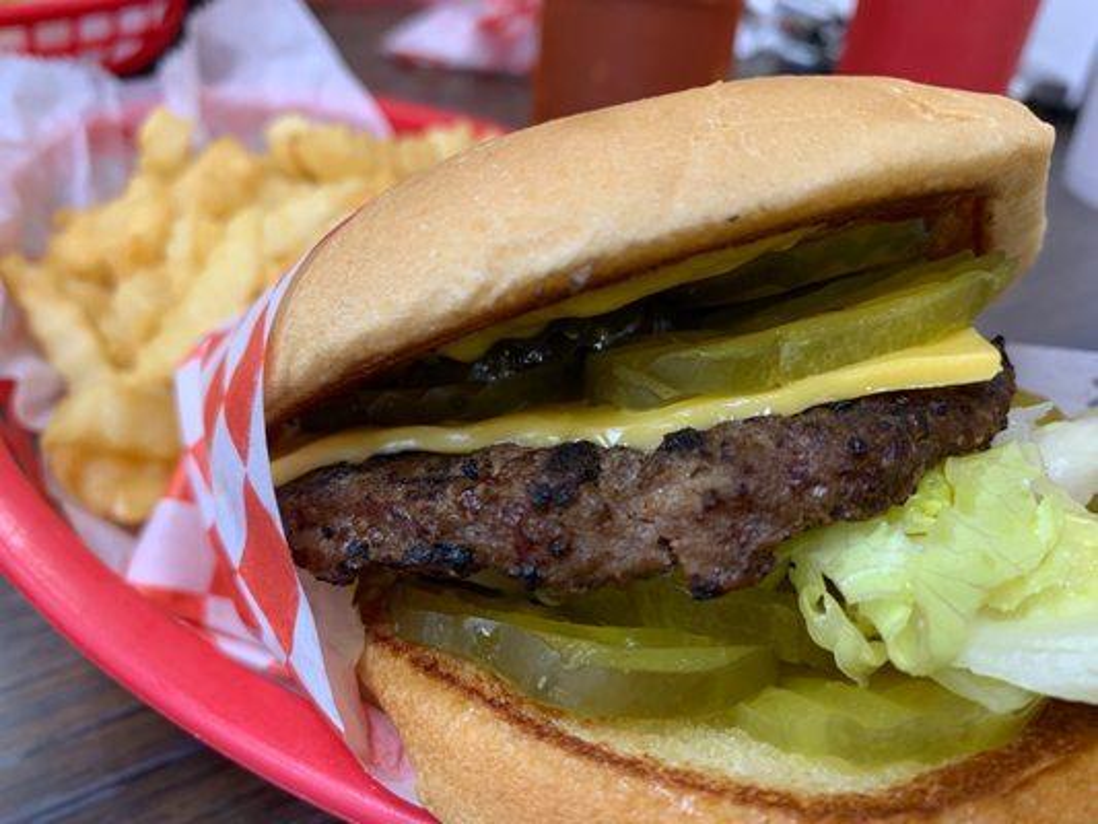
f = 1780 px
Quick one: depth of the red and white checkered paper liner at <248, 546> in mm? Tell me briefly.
Close to 266 millimetres.
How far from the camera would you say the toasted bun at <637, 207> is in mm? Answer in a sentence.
The depth is 221 millimetres.
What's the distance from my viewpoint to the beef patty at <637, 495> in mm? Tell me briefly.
Maybe 231 millimetres.
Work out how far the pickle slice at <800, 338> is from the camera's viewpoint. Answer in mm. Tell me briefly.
Close to 234 millimetres.
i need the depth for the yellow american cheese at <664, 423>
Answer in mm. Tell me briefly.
236 millimetres, roughly.
